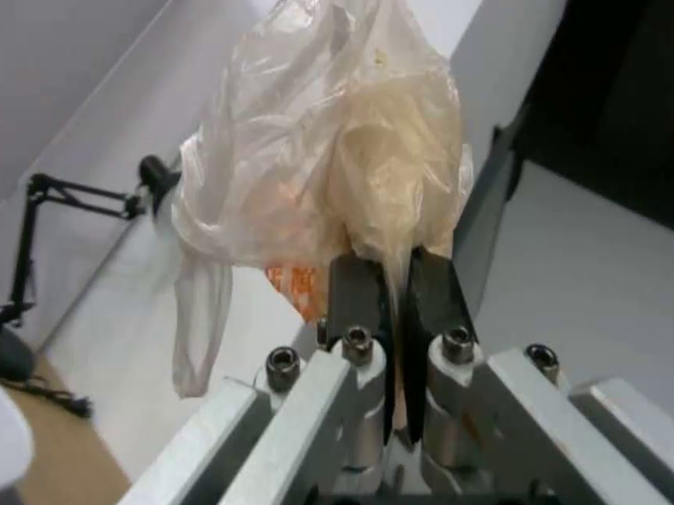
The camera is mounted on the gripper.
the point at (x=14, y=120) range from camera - 105.5 centimeters
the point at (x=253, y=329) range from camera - 85.0 centimeters
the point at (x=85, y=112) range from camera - 118.2 centimeters
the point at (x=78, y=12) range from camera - 107.4 centimeters
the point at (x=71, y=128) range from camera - 116.8 centimeters
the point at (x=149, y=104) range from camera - 114.7 centimeters
